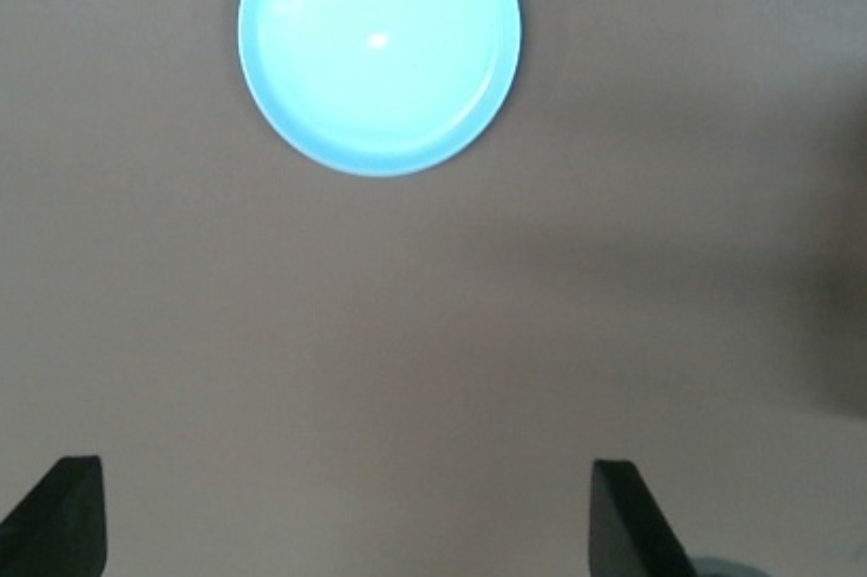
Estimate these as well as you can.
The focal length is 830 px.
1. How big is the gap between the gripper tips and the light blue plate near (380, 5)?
About 426 millimeters.
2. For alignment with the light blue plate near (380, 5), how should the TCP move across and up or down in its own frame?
Left by 3 millimeters; up by 153 millimeters.
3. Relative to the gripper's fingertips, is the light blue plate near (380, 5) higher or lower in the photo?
Higher.
